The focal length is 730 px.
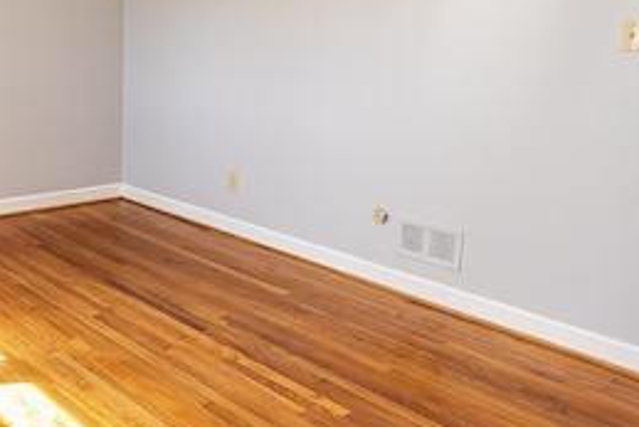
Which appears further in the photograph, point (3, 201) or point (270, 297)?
point (3, 201)

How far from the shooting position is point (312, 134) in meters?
4.11

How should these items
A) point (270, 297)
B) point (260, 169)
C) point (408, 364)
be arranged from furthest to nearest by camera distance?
point (260, 169) → point (270, 297) → point (408, 364)

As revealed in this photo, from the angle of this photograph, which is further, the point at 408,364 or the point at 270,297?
the point at 270,297

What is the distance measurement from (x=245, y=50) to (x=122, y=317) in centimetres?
190

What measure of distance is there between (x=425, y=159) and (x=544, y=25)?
805 millimetres

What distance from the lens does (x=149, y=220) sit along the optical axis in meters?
4.90

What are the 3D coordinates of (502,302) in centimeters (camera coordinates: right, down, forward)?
(77, 38, 353)

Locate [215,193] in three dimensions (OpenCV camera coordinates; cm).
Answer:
(-70, -14, 473)

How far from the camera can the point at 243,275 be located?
13.0 ft

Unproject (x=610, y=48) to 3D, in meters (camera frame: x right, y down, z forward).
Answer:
(1.09, -0.66, 3.08)

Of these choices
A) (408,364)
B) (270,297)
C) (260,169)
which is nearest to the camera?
(408,364)

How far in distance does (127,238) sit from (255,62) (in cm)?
135

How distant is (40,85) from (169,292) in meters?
2.07

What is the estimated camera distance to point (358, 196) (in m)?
3.96

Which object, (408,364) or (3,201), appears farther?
(3,201)

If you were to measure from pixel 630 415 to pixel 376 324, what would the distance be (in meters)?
1.02

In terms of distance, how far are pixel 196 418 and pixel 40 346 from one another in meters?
0.83

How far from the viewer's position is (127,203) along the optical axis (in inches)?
209

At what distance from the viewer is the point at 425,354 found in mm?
3197

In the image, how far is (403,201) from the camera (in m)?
3.79

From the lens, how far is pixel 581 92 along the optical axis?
10.4 feet

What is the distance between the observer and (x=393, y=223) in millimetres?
3850
